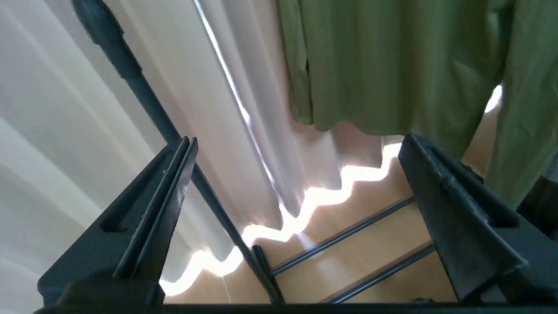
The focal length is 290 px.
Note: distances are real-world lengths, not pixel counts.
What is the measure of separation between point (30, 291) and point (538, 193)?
131.2cm

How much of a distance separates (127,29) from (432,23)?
1.618 ft

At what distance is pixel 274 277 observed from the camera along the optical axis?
838mm

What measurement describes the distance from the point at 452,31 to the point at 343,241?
0.651 metres

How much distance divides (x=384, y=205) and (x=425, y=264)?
0.211 metres

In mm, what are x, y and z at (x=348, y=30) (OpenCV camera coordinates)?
(121, -216, 485)

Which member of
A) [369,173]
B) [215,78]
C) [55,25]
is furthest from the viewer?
[369,173]

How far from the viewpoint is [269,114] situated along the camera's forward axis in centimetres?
69.5

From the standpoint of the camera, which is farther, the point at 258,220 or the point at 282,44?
the point at 258,220

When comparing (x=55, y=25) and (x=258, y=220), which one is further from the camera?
(x=258, y=220)

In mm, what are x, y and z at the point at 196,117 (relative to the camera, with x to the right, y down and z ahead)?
(-183, -91, 644)

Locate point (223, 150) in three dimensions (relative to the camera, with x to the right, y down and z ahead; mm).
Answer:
(-134, -18, 711)

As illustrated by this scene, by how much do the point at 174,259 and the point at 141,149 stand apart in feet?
1.400

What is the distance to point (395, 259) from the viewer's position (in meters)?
0.796

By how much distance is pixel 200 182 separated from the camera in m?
0.440

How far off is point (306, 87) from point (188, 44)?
0.793 ft

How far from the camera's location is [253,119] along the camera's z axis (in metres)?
0.670

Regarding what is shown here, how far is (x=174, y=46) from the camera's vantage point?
52.8 centimetres

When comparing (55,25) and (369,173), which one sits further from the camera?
(369,173)

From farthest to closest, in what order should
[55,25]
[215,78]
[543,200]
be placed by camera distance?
[543,200]
[215,78]
[55,25]

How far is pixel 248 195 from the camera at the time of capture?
0.836 m

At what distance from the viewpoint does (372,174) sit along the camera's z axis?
3.311 feet

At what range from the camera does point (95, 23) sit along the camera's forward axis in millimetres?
266
